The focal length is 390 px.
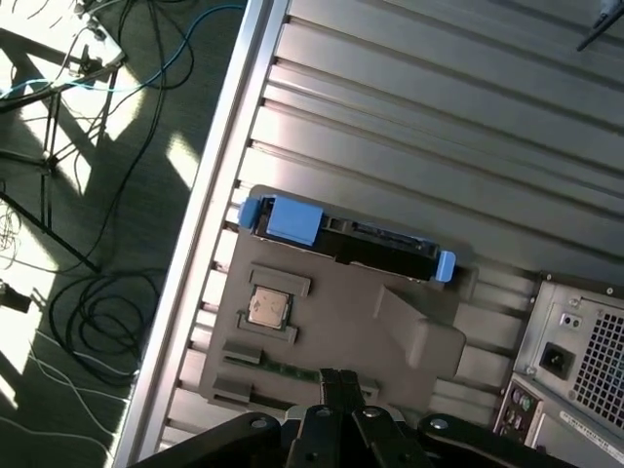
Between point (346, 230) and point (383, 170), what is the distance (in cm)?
17.3

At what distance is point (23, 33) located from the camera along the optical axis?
1112 millimetres

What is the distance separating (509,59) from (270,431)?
396 millimetres

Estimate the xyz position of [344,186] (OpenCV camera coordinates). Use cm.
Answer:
(3.1, -4.9, 36.4)

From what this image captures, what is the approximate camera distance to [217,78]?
3.836 feet

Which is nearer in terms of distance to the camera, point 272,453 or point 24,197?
point 272,453

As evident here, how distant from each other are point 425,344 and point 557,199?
24.8 cm

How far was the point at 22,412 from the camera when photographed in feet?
3.988

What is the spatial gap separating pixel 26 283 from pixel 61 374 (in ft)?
1.014

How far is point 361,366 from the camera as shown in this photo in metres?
0.364

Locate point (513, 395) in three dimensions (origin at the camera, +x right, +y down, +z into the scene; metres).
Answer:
(0.188, 0.146, 0.356)

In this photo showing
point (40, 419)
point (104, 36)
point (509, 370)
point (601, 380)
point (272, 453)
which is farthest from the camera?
point (40, 419)

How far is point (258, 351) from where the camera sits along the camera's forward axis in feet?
1.163

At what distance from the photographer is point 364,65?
0.359 metres

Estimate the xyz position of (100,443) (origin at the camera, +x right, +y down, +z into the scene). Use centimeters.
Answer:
(-68.0, 65.7, 122.8)

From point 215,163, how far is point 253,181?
39mm

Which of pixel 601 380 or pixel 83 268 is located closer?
pixel 601 380

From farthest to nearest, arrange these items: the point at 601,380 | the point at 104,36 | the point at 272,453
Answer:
the point at 104,36 → the point at 601,380 → the point at 272,453

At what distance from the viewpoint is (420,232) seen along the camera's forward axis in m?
0.362

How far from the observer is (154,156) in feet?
3.856

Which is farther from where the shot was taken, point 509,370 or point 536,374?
point 509,370

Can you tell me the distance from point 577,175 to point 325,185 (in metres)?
0.246

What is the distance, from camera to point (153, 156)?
46.26 inches
